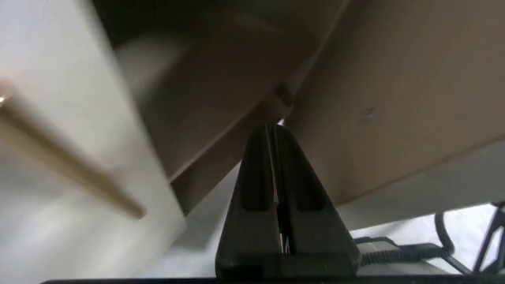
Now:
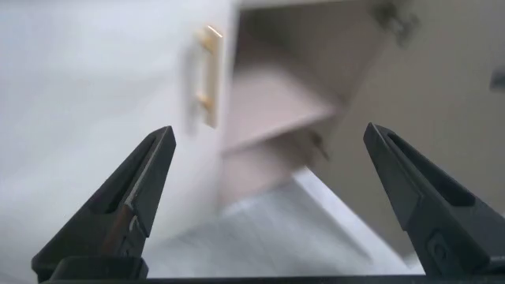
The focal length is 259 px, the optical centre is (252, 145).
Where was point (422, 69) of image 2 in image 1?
out of view
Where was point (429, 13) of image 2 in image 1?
out of view
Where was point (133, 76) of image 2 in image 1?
out of view
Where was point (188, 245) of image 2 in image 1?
[172, 258]
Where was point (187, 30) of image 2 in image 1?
out of view
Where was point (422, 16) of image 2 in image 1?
out of view
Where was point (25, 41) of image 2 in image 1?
out of view
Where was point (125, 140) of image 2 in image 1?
out of view
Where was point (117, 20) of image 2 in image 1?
out of view
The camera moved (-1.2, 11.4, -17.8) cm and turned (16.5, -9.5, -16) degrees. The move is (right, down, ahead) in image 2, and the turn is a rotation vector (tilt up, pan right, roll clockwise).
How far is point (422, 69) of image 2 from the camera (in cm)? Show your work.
Same point in image 1: out of view, so can't triangulate
Depth ~ 58.0 cm
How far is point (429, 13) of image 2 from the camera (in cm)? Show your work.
Same point in image 1: out of view, so can't triangulate
Depth ~ 53.0 cm
